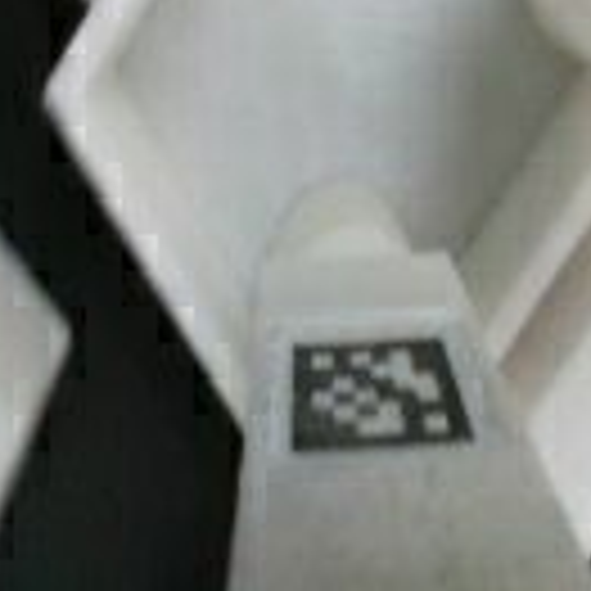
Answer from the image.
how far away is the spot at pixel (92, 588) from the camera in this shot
roughly 6 in
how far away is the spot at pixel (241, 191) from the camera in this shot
roughly 6 in
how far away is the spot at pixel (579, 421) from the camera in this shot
roughly 5 in
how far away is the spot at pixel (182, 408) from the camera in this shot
roughly 6 in
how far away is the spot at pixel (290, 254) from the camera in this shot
roughly 6 in
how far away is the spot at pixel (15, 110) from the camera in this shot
roughly 6 in
